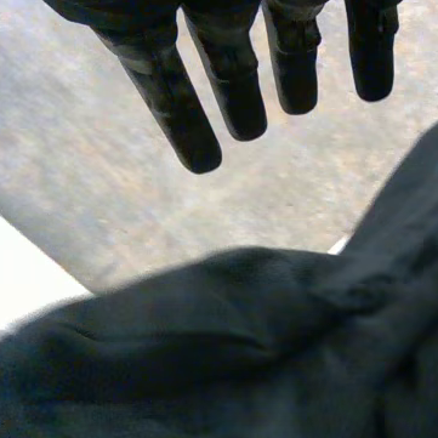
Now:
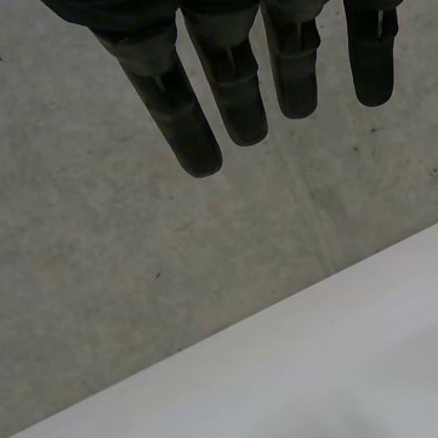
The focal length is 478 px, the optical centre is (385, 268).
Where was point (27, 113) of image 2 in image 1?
out of view
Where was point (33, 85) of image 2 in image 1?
out of view
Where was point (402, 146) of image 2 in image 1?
out of view
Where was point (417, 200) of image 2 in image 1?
out of view
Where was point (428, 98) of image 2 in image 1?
out of view
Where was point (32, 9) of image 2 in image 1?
out of view
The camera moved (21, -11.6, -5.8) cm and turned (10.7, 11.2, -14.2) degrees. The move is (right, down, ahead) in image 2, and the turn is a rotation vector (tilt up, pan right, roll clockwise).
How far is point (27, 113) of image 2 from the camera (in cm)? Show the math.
Match in image 1: out of view, so can't triangulate
Depth ≈ 51.1 cm
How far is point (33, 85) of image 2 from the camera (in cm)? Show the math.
Match in image 1: out of view, so can't triangulate
Depth ≈ 51.1 cm
